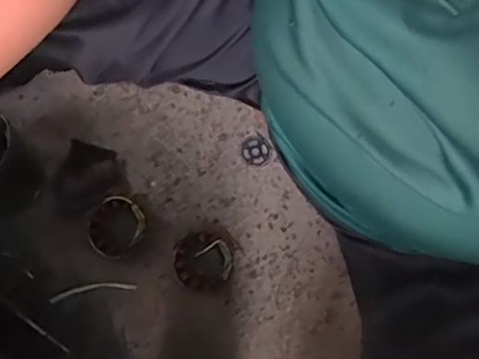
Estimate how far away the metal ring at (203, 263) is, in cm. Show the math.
Opposite edges: (203, 230), (203, 291)
True size ≈ 8.8 cm
Size in pixels = 291 - 230 = 61 px
Focal length ≈ 560 px
Depth = focal length · true size / size in pixels = 560 · 8.8 / 61 = 80.8 cm
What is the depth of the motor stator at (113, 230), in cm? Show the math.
Opposite edges: (116, 195), (116, 259)
True size ≈ 9.4 cm
Size in pixels = 259 - 195 = 64 px
Depth = focal length · true size / size in pixels = 560 · 9.4 / 64 = 82.2 cm
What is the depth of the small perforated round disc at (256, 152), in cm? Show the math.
Opposite edges: (256, 134), (256, 166)
True size ≈ 5.0 cm
Size in pixels = 166 - 134 = 32 px
Depth = focal length · true size / size in pixels = 560 · 5.0 / 32 = 87.5 cm
